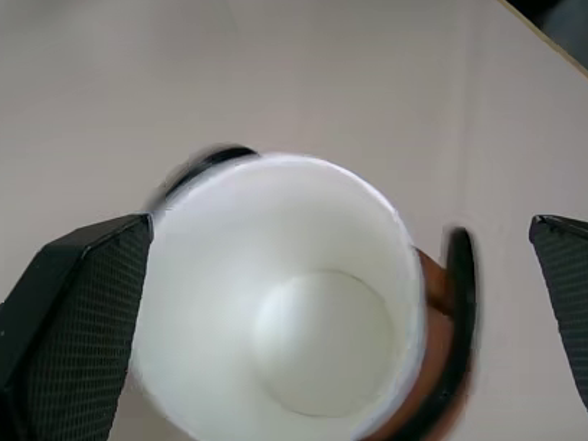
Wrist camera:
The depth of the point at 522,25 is 28.7 cm.
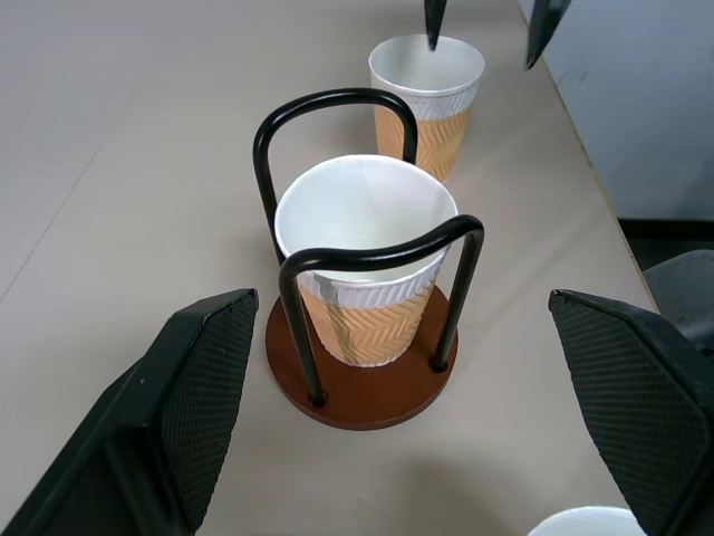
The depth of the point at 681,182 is 95.3 cm.
